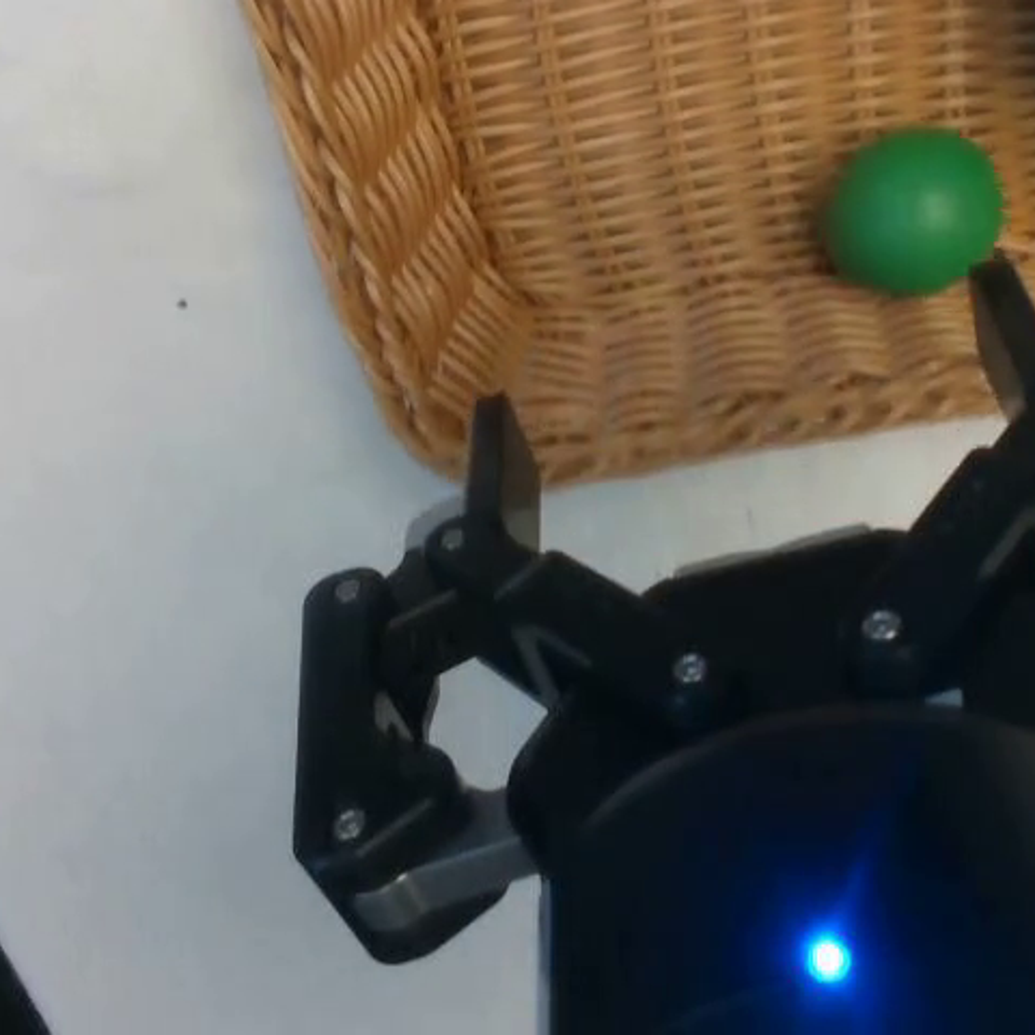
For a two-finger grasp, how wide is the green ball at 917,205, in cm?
4.4cm

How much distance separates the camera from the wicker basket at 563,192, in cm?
36.5cm

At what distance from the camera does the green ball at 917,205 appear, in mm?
336mm

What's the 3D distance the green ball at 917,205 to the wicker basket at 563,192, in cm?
9.6cm

